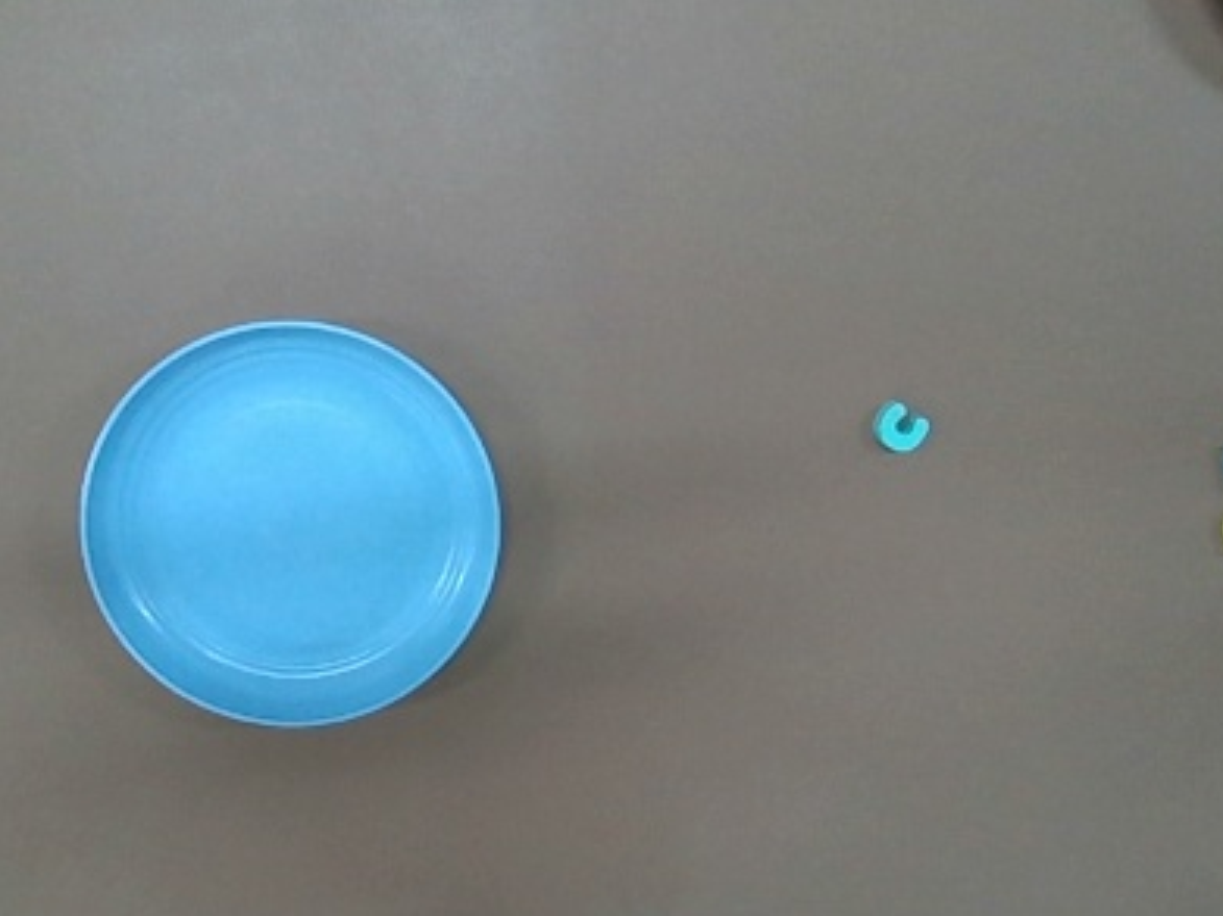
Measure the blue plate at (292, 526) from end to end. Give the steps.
Physical span: about 20.2 cm
Edges: (79, 525), (502, 525)
Span in pixels = 502 - 79 = 423 px
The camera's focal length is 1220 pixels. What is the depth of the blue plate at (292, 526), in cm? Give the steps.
Distance from the camera = focal length * physical span / span in pixels = 1220 * 20.2 / 423 = 58.3 cm
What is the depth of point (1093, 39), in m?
0.57
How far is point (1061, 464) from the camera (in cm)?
61.8
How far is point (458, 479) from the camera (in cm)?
59.2
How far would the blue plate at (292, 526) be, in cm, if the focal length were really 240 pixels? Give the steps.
Distance from the camera = focal length * physical span / span in pixels = 240 * 20.2 / 423 = 11.5 cm
